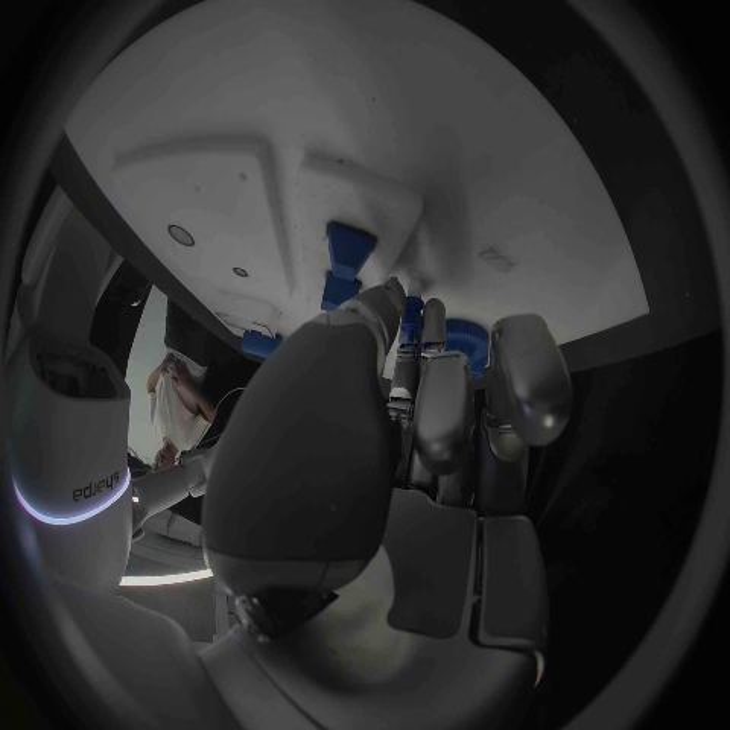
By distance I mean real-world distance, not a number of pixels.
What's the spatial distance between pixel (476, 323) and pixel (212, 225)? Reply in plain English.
Somewhere around 19.3 cm.
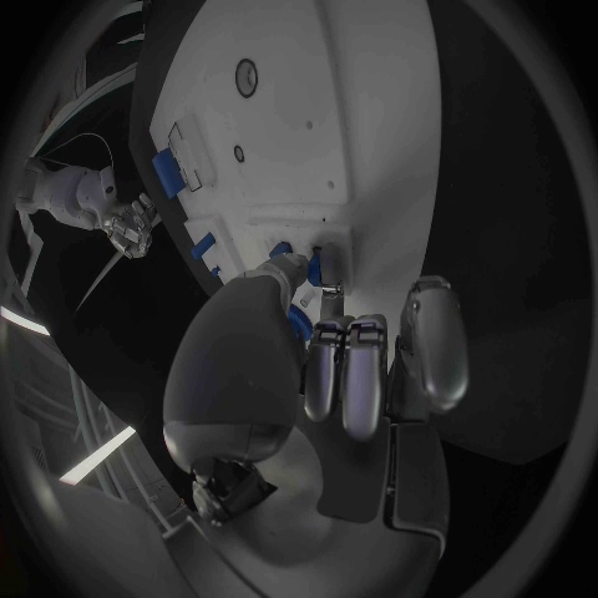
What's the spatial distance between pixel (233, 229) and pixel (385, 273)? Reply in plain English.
Somewhere around 18.3 cm.
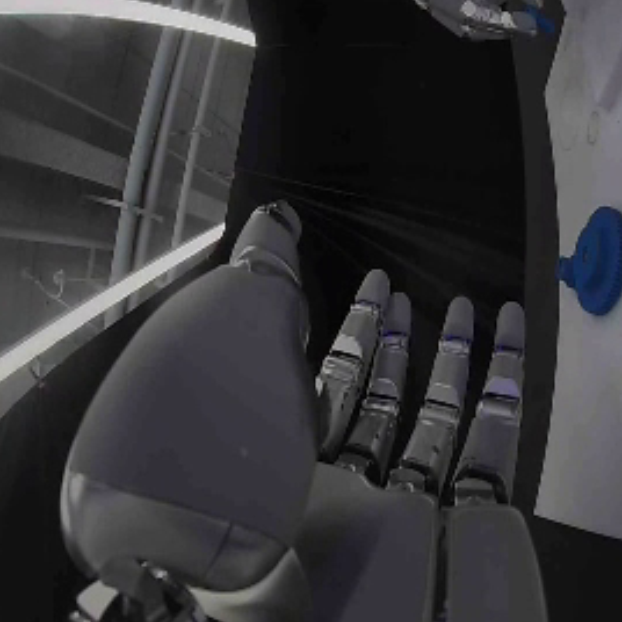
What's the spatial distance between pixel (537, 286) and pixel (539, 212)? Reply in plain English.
Somewhere around 6.8 cm.
